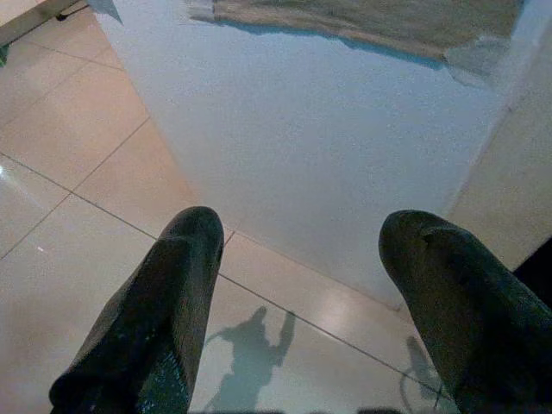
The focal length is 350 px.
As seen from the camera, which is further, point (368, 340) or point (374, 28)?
point (368, 340)

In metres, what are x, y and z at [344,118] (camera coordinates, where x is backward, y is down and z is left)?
(-0.384, -0.093, -0.076)

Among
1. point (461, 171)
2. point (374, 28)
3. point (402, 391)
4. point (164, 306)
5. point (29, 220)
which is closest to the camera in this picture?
point (164, 306)

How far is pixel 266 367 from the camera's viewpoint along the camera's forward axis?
0.703 metres

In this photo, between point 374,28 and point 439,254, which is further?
point 374,28

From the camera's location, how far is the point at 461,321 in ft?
0.224

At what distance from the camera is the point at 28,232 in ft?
3.189

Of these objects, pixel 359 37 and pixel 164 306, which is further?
pixel 359 37

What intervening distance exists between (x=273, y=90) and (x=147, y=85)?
281mm

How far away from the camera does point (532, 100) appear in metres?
0.255

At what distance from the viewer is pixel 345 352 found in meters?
0.693

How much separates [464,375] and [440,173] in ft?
1.103

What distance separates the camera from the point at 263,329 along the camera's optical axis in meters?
0.746

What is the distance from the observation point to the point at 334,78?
351 millimetres

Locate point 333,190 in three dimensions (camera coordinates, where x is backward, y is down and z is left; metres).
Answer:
(-0.506, -0.018, -0.084)

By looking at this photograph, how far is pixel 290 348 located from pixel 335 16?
62.3cm

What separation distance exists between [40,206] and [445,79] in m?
1.117

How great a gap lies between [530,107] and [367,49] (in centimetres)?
13.4

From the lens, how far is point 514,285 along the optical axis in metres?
0.066

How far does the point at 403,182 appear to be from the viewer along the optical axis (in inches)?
16.18

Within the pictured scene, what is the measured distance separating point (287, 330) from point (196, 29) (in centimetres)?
58.7

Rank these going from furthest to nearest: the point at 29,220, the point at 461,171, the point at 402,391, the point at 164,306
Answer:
the point at 29,220
the point at 402,391
the point at 461,171
the point at 164,306

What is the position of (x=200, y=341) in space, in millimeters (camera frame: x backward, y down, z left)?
(-81, 32, 17)
